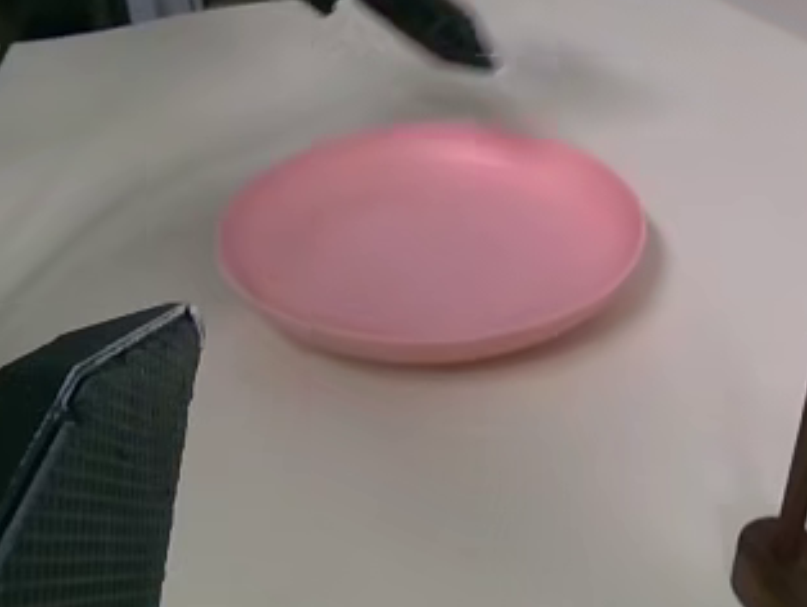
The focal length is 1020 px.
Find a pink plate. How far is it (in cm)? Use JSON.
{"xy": [415, 243], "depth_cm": 45.3}
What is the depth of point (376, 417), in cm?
35.6
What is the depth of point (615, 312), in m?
0.409
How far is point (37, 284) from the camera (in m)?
0.432
